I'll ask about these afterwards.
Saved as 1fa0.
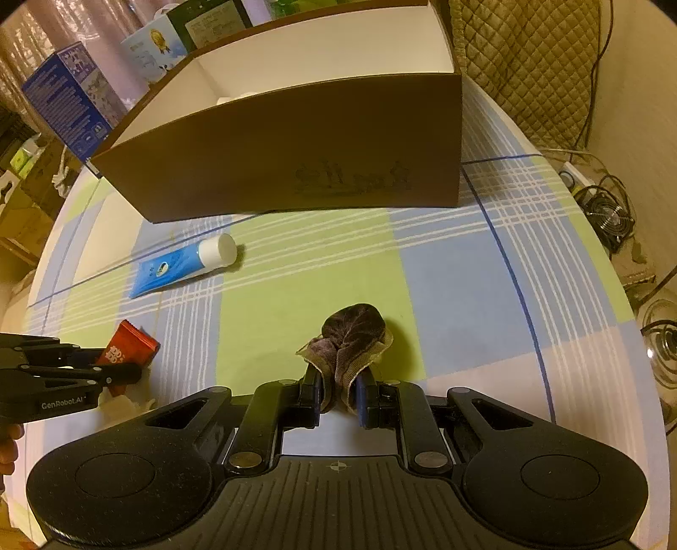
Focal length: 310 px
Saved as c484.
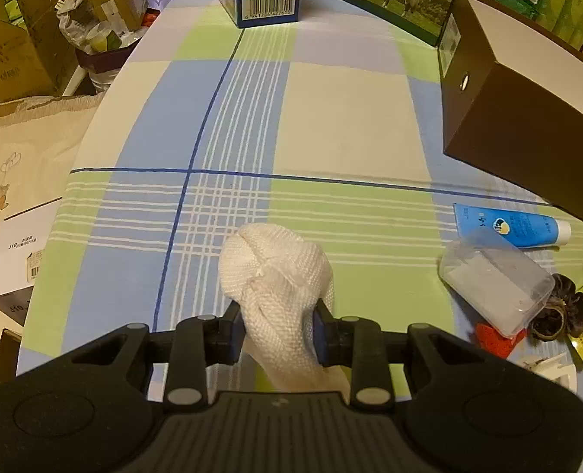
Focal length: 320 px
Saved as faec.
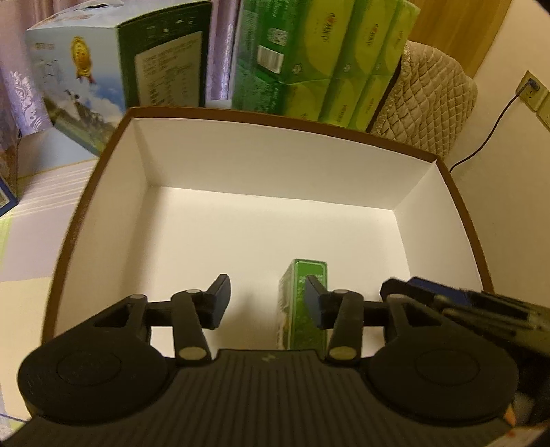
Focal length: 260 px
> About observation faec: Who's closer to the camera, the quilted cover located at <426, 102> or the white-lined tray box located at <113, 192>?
the white-lined tray box
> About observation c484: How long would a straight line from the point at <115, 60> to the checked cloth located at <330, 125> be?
82.0 centimetres
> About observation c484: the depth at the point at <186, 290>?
22.1 centimetres
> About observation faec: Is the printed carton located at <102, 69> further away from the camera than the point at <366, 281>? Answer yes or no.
no
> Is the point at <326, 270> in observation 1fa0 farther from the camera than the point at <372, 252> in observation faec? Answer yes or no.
no
